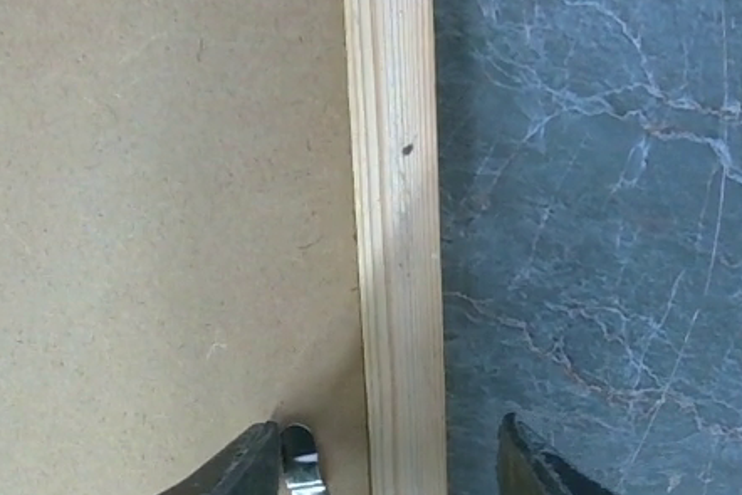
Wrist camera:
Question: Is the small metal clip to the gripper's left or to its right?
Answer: left

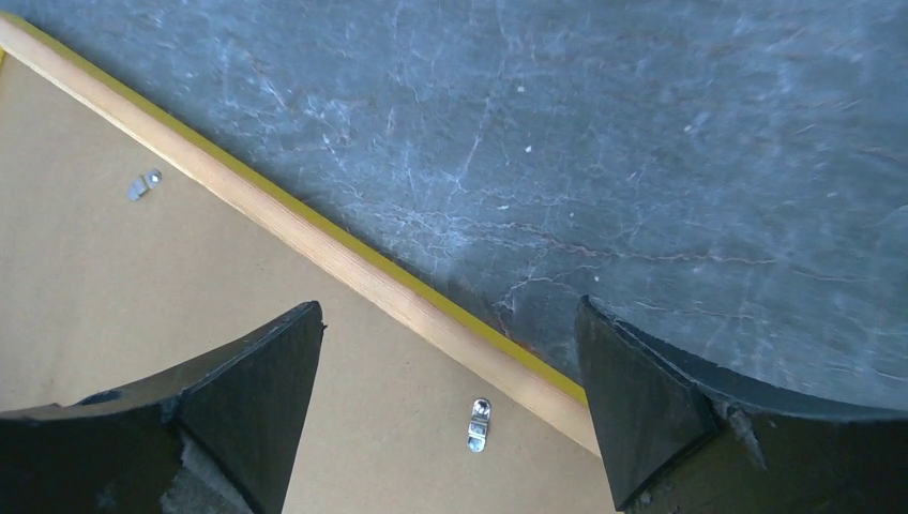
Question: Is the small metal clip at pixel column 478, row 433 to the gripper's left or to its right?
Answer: right

